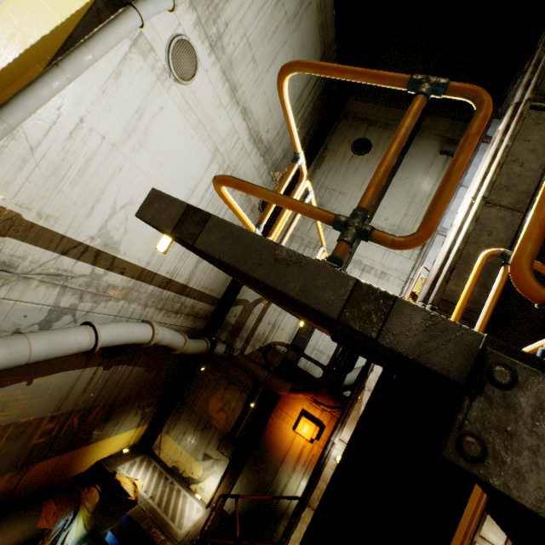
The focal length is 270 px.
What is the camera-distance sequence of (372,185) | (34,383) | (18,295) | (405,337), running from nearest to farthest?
(405,337)
(372,185)
(18,295)
(34,383)

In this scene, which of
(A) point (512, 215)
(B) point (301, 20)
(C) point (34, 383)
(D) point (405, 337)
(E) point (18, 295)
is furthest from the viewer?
(B) point (301, 20)

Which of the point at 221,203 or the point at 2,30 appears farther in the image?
the point at 221,203

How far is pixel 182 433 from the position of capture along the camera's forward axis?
1024 cm

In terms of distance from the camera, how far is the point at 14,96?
346cm

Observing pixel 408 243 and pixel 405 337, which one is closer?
pixel 405 337

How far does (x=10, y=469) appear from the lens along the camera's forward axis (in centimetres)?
619

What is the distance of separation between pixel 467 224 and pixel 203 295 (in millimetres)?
8350

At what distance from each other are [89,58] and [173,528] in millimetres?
11168

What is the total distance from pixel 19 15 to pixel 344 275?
5.37 m

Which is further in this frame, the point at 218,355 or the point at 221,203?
the point at 218,355

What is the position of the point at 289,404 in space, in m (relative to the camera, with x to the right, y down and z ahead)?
(0.61, 4.60, 9.52)

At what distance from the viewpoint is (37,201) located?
4.50 meters

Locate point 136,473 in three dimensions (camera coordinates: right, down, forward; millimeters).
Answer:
(-4498, 6641, 9023)

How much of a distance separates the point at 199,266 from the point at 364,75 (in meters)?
7.92

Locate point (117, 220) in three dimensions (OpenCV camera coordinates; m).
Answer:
(-3.33, -1.12, 5.83)

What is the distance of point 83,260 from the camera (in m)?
5.59

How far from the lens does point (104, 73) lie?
179 inches

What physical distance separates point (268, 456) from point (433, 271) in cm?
883

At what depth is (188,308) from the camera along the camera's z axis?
948 centimetres

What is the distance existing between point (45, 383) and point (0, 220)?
151 inches

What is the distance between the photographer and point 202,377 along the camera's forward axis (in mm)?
10641

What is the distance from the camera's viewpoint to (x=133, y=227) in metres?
6.25
